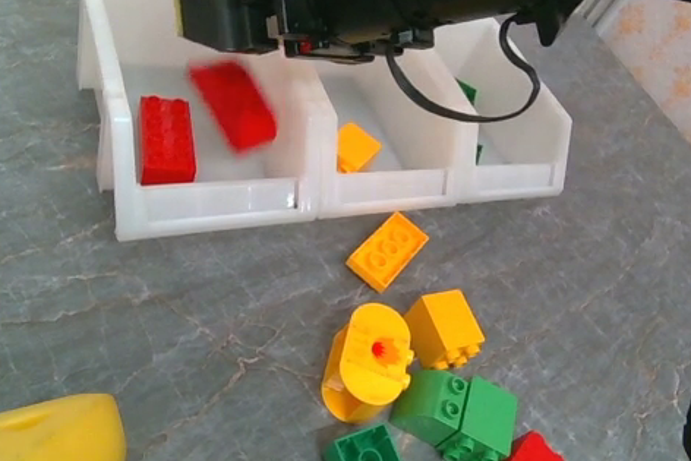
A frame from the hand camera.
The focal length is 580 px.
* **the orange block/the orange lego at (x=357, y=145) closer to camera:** The orange block.
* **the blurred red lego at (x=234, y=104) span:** 2.5 in.
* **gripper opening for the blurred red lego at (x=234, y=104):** 1.5 in.
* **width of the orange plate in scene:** 1.4 in.
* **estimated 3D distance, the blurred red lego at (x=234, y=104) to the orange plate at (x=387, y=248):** 5.6 in.
